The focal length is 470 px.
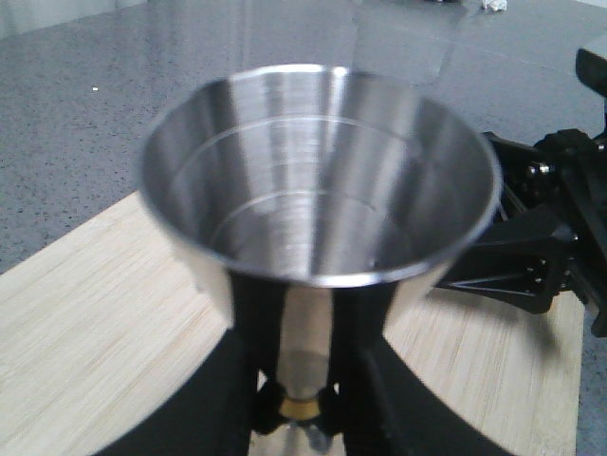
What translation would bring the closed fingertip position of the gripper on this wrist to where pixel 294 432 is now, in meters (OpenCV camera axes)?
(-0.004, 0.059, 0.078)

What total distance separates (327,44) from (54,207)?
450 millimetres

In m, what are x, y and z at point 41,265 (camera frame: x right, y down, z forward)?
(-0.140, 0.030, 0.251)

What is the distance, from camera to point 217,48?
0.583 metres

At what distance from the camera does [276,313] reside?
0.232ft

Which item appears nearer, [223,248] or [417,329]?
[223,248]

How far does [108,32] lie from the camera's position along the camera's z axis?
57.6cm

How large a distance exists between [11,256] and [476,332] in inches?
10.57

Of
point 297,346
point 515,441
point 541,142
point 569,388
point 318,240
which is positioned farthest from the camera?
point 541,142

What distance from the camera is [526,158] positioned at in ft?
0.886

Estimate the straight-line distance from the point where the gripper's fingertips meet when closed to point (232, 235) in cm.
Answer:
3.2

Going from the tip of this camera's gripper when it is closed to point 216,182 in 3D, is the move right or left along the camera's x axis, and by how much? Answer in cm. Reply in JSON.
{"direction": "left", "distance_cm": 2.0}

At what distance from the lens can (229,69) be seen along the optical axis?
1.766 ft

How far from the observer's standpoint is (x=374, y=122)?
0.365ft

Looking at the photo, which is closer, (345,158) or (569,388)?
(345,158)

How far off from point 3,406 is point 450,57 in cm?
65.2

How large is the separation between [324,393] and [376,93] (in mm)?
66

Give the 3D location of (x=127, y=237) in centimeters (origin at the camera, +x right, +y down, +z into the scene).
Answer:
(-10.5, 1.7, 27.8)

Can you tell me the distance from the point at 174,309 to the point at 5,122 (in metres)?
0.264

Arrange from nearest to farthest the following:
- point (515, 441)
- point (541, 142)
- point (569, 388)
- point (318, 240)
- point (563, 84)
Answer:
point (318, 240) < point (515, 441) < point (569, 388) < point (541, 142) < point (563, 84)

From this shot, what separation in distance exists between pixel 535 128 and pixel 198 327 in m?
0.440

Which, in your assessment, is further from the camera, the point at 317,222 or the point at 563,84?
the point at 563,84

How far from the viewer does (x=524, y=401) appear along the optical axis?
0.224 metres

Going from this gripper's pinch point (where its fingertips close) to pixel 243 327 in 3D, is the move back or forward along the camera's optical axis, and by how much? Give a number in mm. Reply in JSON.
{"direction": "back", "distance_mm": 37}

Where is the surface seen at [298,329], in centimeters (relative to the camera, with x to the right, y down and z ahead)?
(-0.1, 1.9, 7.4)

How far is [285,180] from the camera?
0.395 ft

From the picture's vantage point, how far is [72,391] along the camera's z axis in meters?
0.200
